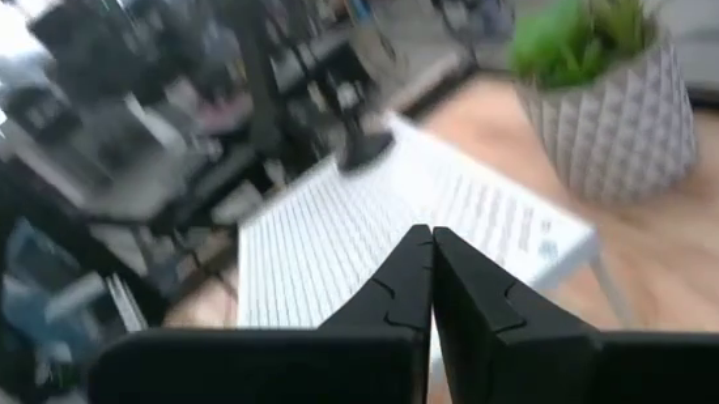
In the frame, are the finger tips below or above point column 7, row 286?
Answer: Above
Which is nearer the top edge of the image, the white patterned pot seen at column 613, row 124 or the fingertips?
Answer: The white patterned pot seen at column 613, row 124
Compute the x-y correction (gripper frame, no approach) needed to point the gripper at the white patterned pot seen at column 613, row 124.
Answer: 17.0 centimeters right and 3.0 centimeters down
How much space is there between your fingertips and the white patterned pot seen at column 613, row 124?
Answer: About 29.5 centimeters
